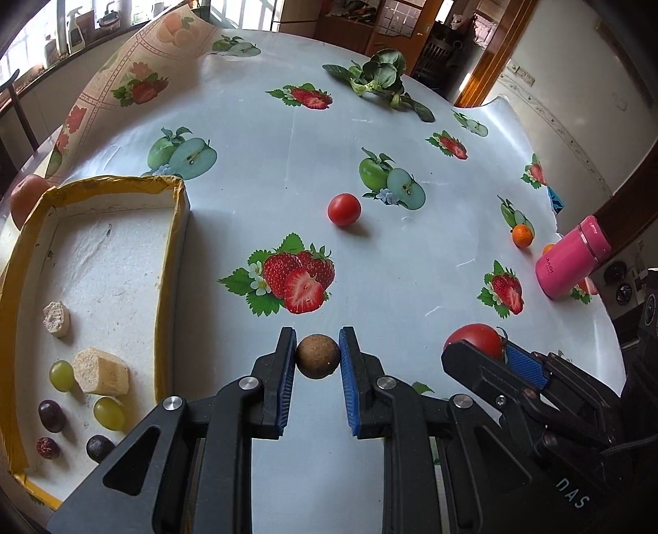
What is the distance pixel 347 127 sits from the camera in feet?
0.97

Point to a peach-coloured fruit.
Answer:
[27, 197]

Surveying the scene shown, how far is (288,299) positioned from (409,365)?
0.373 ft

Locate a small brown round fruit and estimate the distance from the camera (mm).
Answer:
(318, 355), 105 mm

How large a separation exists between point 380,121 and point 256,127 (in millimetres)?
187

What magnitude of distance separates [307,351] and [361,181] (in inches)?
8.71

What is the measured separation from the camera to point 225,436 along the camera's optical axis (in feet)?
0.18

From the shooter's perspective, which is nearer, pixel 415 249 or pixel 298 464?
pixel 298 464

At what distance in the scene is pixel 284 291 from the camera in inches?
7.98

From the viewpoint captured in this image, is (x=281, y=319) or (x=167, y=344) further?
(x=281, y=319)

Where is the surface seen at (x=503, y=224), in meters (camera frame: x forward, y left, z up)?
(0.307, -0.288, 0.069)

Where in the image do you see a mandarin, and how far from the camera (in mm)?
(522, 235), 276 mm

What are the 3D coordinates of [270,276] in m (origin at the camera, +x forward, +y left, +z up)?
(0.206, 0.038, -0.006)

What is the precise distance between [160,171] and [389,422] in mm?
298

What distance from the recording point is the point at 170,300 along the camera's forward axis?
157 mm

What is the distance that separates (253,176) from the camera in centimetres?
24.7

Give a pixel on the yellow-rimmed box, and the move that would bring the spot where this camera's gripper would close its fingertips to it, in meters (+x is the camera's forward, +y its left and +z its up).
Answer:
[171,263], offset (0.029, 0.103, 0.039)

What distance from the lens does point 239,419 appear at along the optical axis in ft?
0.20

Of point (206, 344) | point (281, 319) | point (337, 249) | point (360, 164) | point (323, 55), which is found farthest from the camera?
point (323, 55)

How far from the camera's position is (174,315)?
173mm

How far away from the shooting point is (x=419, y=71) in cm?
202.1

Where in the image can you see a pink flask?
(572,257)
